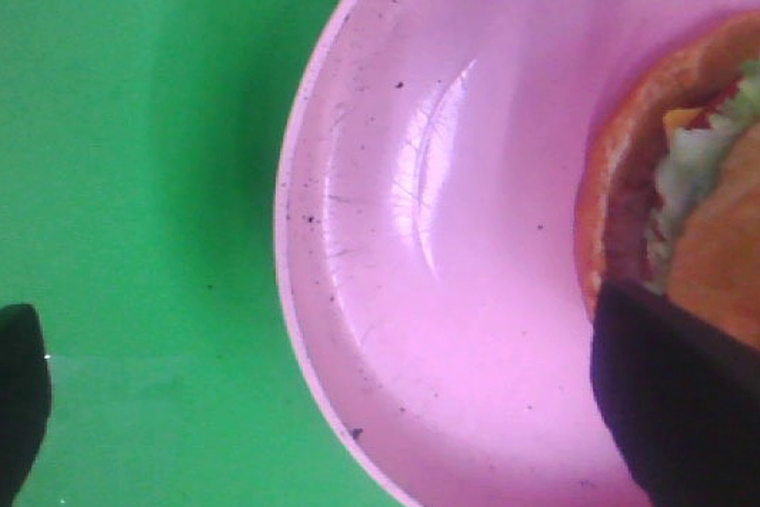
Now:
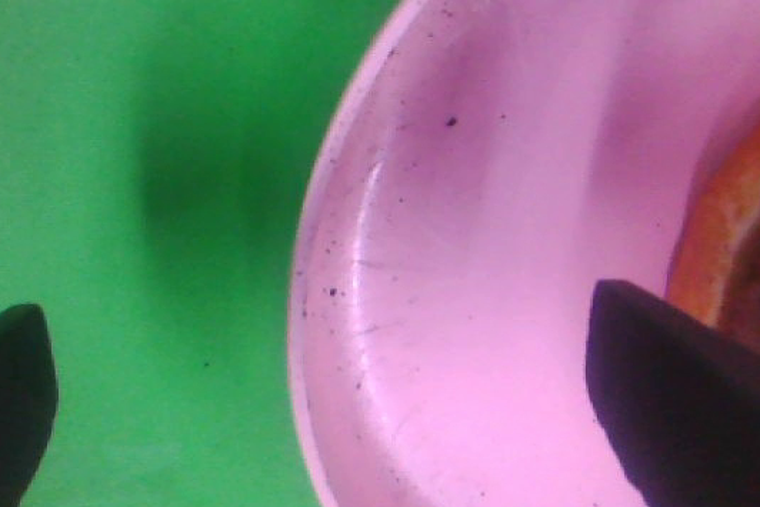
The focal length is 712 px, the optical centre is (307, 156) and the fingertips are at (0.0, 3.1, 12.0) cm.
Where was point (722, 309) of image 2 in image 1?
[605, 219]
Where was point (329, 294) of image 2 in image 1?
[307, 221]
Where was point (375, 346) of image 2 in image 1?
[344, 267]
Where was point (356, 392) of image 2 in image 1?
[330, 303]
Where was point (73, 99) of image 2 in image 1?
[105, 69]
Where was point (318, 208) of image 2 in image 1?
[296, 149]
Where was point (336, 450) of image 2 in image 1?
[315, 350]
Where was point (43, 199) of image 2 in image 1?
[81, 149]
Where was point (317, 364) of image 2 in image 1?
[299, 279]
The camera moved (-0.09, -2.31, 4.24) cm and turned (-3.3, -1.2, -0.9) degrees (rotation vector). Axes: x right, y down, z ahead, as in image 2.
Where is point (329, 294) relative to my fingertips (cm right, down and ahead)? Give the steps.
Match in image 1: (307, 221)
Lens distortion: small
With the camera's turn undone = (307, 221) rotated by (3.3, 1.2, 0.9) degrees = (321, 180)
Disparity in y = 180 - 294 = -114 px
Pixels from centre = 180 - 156 = 24 px
Depth = (focal length * move down - pixels from centre * move ahead) / disparity = (712 * (-2.31) - 24 * 4.24) / (-114) = (-1644.72 - 101.76) / (-114) = -1746.48 / (-114) = 15.3 cm
Right of the camera = (x - centre x) * depth / focal length = (329 - 307) * 15.3 / 712 = 0.5 cm
Down from the camera = (y - centre y) * depth / focal length = (294 - 156) * 15.3 / 712 = 3.0 cm
From the fingertips = (right, down, depth) - fingertips = (0.5, 3.0, 15.3) - (0.0, 3.1, 12.0) = (0.5, -0.1, 3.3) cm
Is that point where the fingertips would close? no
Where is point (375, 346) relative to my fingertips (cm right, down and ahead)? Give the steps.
Match in image 1: (344, 267)
Lens distortion: small
With the camera's turn undone = (344, 267) rotated by (3.3, 1.2, 0.9) degrees = (357, 226)
Disparity in y = 226 - 346 = -120 px
Pixels from centre = 226 - 156 = 70 px
Depth = (focal length * move down - pixels from centre * move ahead) / disparity = (712 * (-2.31) - 70 * 4.24) / (-120) = (-1644.72 - 296.8) / (-120) = -1941.52 / (-120) = 16.2 cm
Right of the camera = (x - centre x) * depth / focal length = (375 - 307) * 16.2 / 712 = 1.5 cm
Down from the camera = (y - centre y) * depth / focal length = (346 - 156) * 16.2 / 712 = 4.3 cm
From the fingertips = (right, down, depth) - fingertips = (1.5, 4.3, 16.2) - (0.0, 3.1, 12.0) = (1.5, 1.2, 4.2) cm
Is that point where the fingertips would close? no
